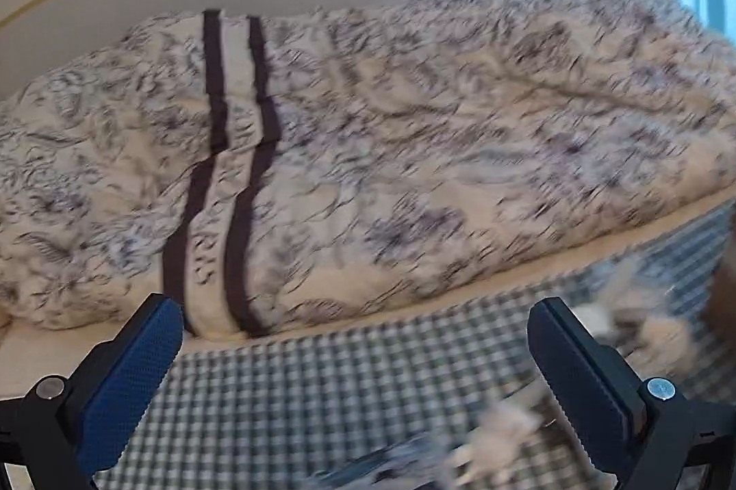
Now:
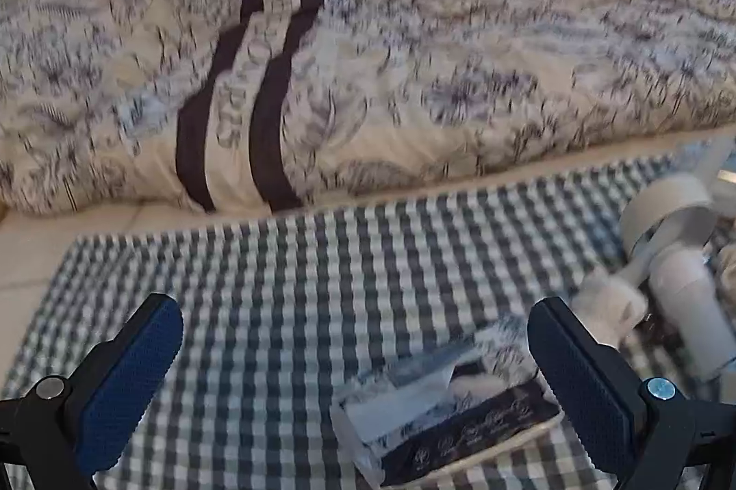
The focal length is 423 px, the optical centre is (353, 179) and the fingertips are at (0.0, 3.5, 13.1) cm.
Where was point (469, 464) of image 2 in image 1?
out of view
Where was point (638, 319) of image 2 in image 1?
[531, 431]
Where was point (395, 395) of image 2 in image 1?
out of view
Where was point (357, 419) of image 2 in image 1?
out of view
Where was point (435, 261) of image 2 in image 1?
[375, 383]
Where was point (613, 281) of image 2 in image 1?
[504, 406]
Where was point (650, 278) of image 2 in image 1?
[548, 396]
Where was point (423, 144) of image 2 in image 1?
[365, 283]
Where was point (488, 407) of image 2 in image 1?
out of view
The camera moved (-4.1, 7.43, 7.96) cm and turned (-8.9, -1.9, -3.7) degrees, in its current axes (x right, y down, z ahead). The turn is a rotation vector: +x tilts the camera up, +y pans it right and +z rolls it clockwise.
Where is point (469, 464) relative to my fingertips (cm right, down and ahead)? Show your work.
Same point in image 1: out of view, so can't triangulate
Depth by eye ≈ 18.6 cm
Right of the camera ≈ 6.3 cm
Down from the camera ≈ 15.5 cm
Offset = (right, down, depth) - fingertips = (6.3, 15.5, 18.6) - (0.0, 3.5, 13.1) = (6.3, 12.0, 5.5) cm
Would the fingertips close on that exact spot? no
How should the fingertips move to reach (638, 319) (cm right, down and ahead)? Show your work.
Same point in image 1: (531, 431)
Lens distortion: too large to triangulate
Depth by eye ≈ 20.3 cm
Right of the camera ≈ 17.2 cm
Down from the camera ≈ 8.5 cm
Offset = (right, down, depth) - fingertips = (17.2, 8.5, 20.3) - (0.0, 3.5, 13.1) = (17.2, 5.0, 7.2) cm
Would the fingertips close on that exact spot? no
